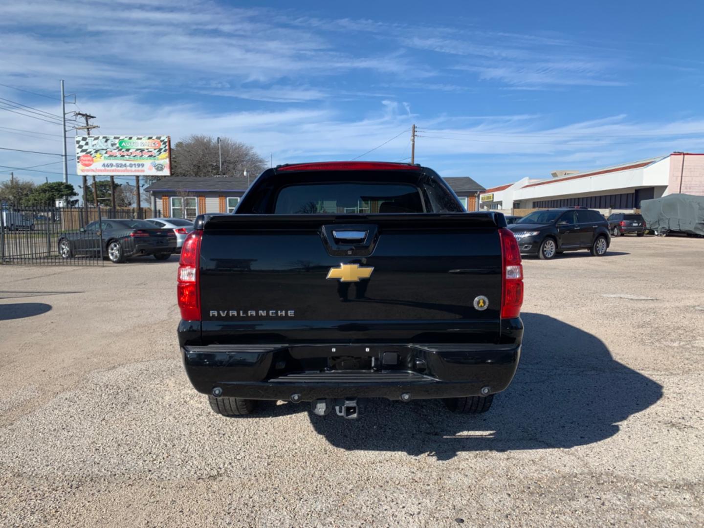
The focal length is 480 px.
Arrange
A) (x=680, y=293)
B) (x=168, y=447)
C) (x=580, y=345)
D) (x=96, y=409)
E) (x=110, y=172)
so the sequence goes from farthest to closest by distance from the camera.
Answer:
(x=110, y=172), (x=680, y=293), (x=580, y=345), (x=96, y=409), (x=168, y=447)

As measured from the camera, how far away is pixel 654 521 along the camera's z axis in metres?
2.54

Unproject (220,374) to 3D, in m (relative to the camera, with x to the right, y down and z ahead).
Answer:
(-0.76, 0.64, 2.79)

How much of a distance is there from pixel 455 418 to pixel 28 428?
10.8 feet

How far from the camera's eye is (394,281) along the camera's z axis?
281 centimetres

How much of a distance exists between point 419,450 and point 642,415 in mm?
1946

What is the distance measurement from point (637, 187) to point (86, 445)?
45.8 metres

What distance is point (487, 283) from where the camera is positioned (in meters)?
2.82

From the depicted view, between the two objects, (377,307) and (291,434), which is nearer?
(377,307)

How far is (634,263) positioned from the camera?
49.7 ft

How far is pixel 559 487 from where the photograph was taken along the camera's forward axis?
2869mm

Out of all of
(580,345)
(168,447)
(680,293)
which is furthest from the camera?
(680,293)

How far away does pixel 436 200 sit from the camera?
416 cm

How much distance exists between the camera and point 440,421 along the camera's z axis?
3807 millimetres

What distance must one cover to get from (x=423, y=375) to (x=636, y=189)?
47313 mm

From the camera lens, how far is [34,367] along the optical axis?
16.5 ft

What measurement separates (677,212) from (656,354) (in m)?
31.1

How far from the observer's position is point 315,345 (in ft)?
9.29

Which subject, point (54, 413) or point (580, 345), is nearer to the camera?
point (54, 413)

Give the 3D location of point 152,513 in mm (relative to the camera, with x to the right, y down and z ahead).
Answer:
(-1092, 1365, 2643)

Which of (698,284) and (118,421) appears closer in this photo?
(118,421)

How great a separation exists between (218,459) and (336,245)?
5.49 ft

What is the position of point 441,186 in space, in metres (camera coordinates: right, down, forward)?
(0.76, -0.66, 4.11)
